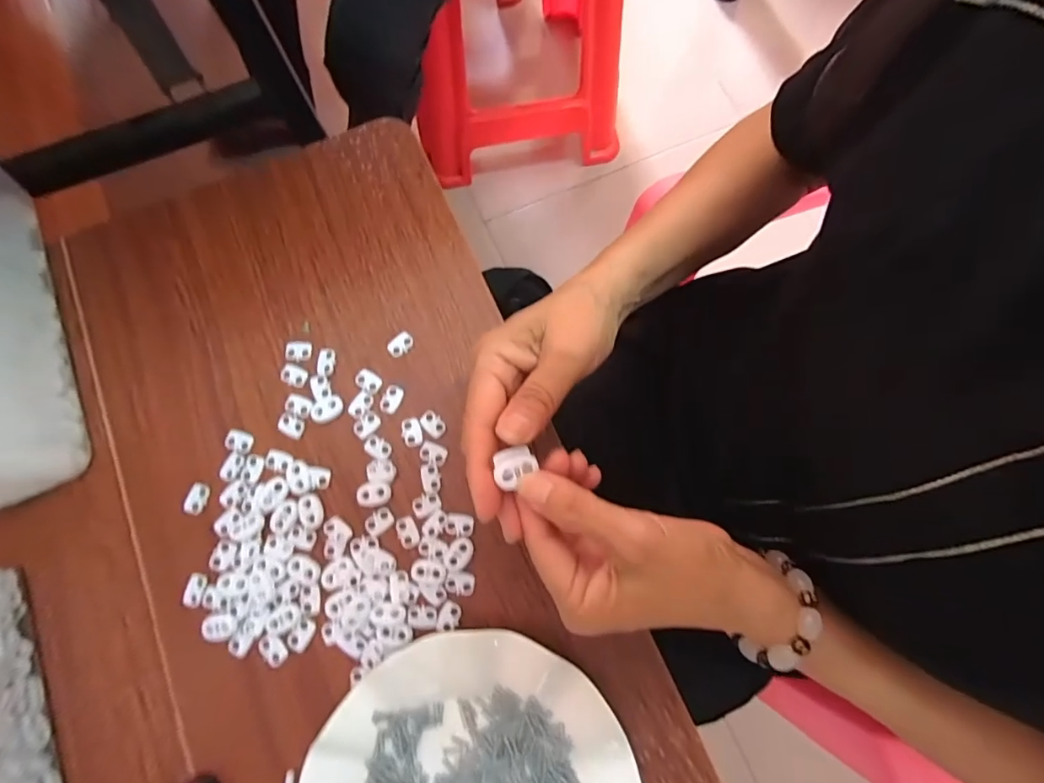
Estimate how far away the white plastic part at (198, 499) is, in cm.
33.2
